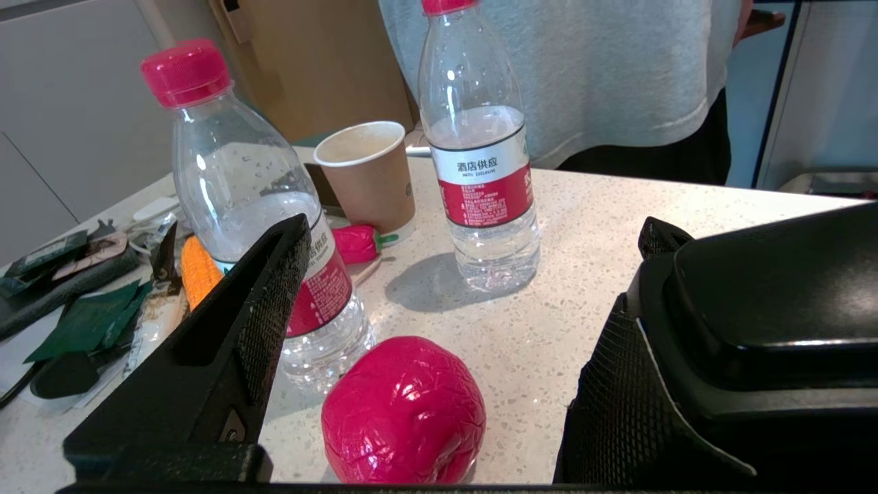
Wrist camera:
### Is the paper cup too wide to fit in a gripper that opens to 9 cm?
No.

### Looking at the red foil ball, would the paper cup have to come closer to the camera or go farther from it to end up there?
Closer.

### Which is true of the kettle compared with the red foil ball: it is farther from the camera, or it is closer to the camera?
Closer.

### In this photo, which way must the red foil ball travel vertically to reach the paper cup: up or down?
Up.

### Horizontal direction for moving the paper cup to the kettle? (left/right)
Right.

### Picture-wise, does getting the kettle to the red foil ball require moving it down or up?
Down.

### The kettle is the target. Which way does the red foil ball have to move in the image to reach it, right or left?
Right.

